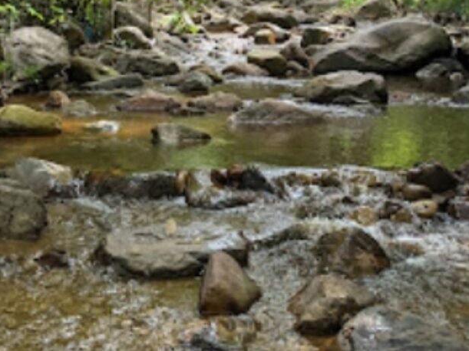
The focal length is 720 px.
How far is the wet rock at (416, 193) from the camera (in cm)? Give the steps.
Edge pixels: (401, 192), (432, 192)
True span ≈ 26.3 cm
Apparent span = 432 − 401 = 31 px
Depth = focal length × true span ÷ apparent span = 720 × 26.3 ÷ 31 = 610.8 cm
